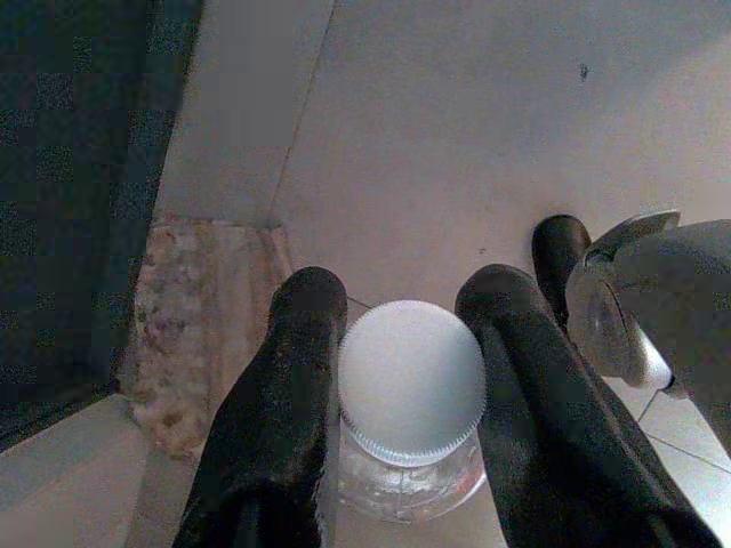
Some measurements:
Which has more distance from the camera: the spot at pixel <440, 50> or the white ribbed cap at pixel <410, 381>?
the spot at pixel <440, 50>
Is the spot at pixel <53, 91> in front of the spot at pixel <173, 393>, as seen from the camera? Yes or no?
yes
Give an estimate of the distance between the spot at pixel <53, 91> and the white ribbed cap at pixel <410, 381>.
55.4 cm
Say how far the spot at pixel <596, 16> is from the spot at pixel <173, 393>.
71.4 cm
